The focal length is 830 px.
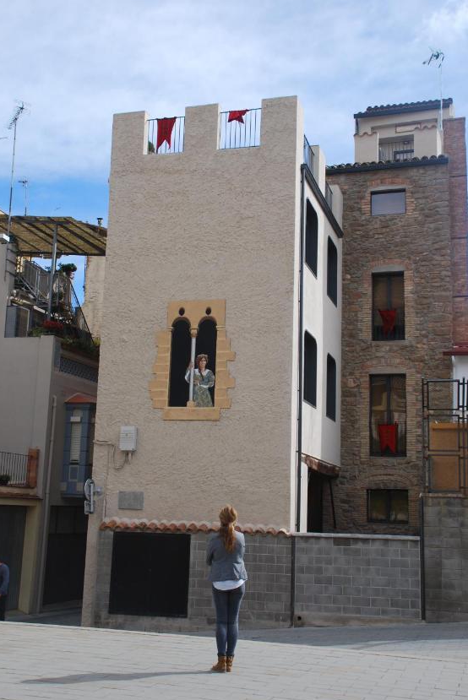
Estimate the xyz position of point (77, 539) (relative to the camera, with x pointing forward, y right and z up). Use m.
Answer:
(22.90, -4.31, -5.20)

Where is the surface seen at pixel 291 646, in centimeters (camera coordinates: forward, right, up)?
(1036, 71, -369)

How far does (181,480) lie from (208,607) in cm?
254

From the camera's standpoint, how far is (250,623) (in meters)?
15.8

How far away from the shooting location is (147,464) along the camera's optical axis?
56.2 feet

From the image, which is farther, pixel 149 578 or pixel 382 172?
pixel 382 172

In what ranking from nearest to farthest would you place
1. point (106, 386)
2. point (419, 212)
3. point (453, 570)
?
1. point (453, 570)
2. point (106, 386)
3. point (419, 212)

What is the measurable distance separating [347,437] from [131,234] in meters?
7.43

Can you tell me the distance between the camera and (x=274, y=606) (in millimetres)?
15746

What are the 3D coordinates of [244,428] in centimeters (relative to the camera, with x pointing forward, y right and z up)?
(1665, 21, -157)

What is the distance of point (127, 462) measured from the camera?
56.6ft

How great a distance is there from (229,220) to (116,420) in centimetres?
485

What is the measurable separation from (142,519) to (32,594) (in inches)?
211

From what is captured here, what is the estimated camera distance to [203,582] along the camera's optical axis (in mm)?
16298

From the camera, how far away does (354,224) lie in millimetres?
22081

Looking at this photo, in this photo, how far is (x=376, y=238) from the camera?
21765 millimetres

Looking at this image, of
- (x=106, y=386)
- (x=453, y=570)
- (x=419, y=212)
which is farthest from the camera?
(x=419, y=212)

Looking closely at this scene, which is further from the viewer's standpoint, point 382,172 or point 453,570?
point 382,172

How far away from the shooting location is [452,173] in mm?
23109

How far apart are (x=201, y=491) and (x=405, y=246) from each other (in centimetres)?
892

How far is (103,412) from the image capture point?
697 inches

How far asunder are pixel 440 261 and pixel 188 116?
7.35 meters
